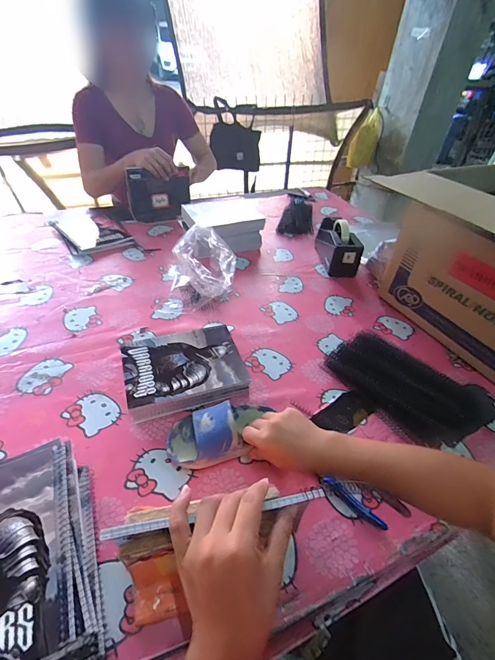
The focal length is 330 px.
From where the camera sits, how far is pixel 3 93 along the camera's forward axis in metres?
1.333

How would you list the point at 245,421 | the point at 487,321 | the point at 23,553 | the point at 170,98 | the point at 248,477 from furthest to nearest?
the point at 170,98 → the point at 487,321 → the point at 245,421 → the point at 248,477 → the point at 23,553

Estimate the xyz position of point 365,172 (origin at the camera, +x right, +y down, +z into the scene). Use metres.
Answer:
(0.778, -1.041, 2.181)

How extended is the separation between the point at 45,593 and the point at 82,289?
0.627 m

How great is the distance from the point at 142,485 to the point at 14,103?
167.8cm

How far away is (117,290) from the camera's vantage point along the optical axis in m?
0.795

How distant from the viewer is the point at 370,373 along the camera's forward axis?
0.598 m

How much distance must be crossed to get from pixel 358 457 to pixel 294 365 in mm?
262

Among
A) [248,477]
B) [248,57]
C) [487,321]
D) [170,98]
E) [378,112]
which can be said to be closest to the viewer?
[248,477]

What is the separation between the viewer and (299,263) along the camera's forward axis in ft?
3.173

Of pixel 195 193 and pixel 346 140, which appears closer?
pixel 195 193

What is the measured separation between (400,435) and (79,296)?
0.724m

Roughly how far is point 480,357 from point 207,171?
124.3 centimetres

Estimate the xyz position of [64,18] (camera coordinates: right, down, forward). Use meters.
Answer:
(-0.708, -1.209, 1.278)

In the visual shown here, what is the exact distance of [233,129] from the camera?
1692mm

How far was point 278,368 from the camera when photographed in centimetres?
63.3

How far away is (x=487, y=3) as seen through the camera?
1.617 meters

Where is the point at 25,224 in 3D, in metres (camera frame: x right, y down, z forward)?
(-0.687, -0.326, 1.020)

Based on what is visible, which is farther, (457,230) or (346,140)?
(346,140)

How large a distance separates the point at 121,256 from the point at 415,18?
6.791 feet

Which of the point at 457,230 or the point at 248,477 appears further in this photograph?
the point at 457,230

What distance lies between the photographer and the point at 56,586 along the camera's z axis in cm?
31.4

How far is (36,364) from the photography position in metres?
0.607
